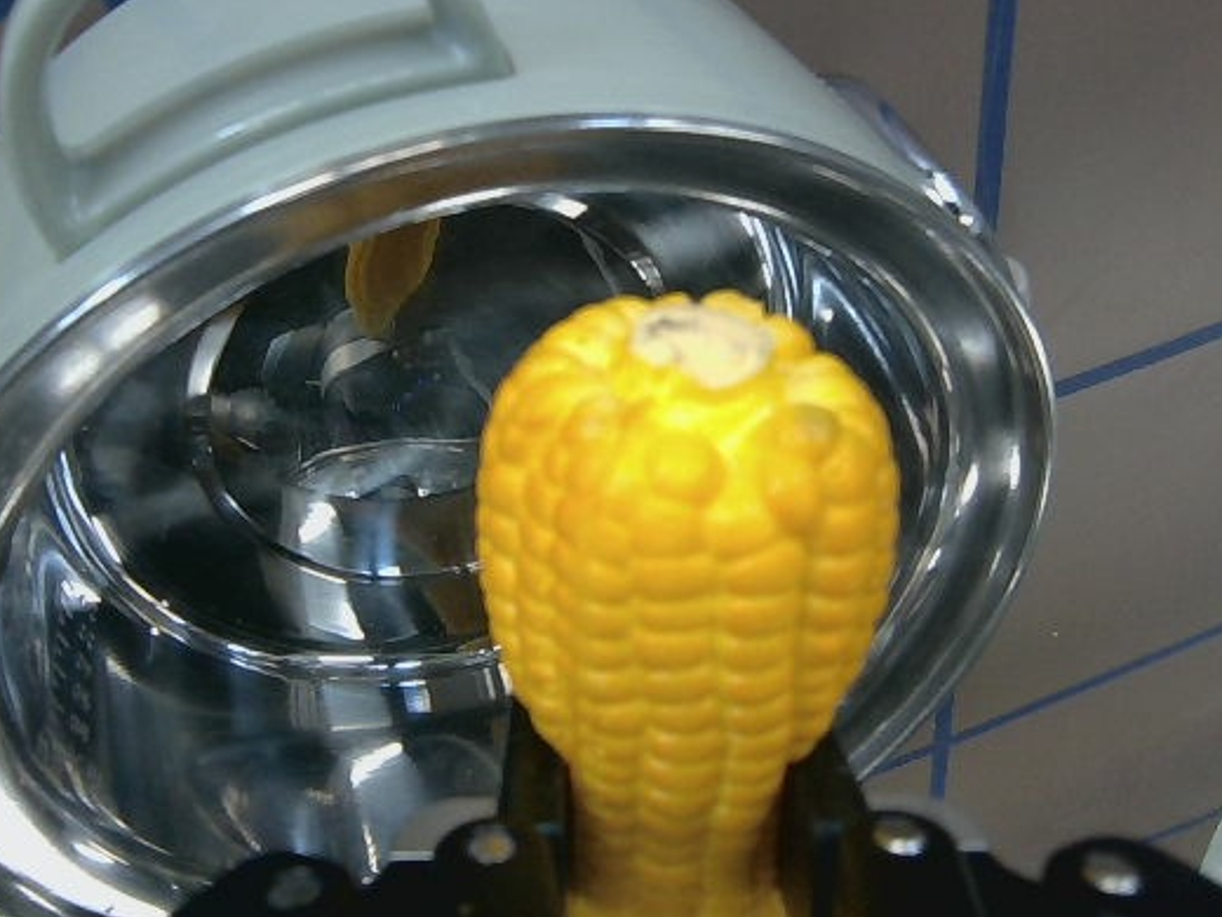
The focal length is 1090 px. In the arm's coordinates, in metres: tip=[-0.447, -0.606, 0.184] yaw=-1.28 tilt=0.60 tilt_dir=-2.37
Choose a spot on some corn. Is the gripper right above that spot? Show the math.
Corn: pixel (692, 471)
Going straight down, the gripper lands at: (419, 194)
Error right in the image ≈ -0.005 m, ignoring height (the point only appears right of the landing spot because of the viewpoint)
Error up in the image ≈ 0.068 m, ignoring height (the point only appears below the landing spot because of the viewpoint)
Image right, in the arm's axes = (cos(yaw), sin(yaw)) = (cos(-1.28), sin(-1.28)) = (0.287, -0.958)
Image up, in the arm's axes = (-sin(yaw), cos(yaw)) = (0.958, 0.287)
Move = error right × image right + error up × image up = -0.005 × (0.287, -0.958) + 0.068 × (0.958, 0.287) = (0.064, 0.024) m
Target = tip + move = (-0.447, -0.606) + (0.064, 0.024) = (-0.383, -0.582) m
Distance to move = √(0.064² + 0.024²) = 0.068 m
Lined up (within 0.02 m)? 0.068 ≥ 0.02, so no
